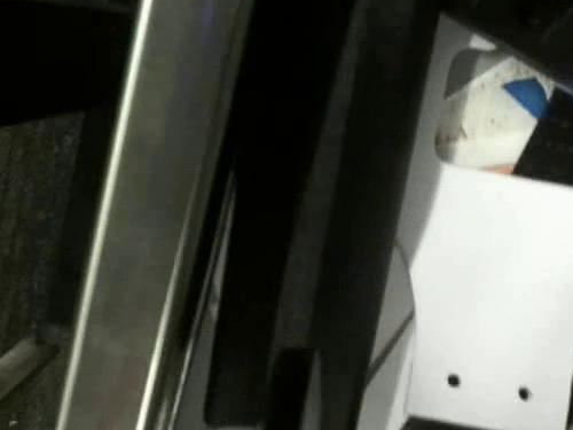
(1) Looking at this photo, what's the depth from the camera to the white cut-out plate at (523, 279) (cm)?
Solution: 21.2cm.
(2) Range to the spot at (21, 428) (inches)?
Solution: 40.5in.
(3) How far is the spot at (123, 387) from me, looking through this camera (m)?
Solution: 0.169m.
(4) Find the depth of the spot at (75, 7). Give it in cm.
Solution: 59.6cm.
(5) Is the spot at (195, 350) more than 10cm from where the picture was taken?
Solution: Yes.
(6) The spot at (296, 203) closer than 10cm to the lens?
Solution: No.
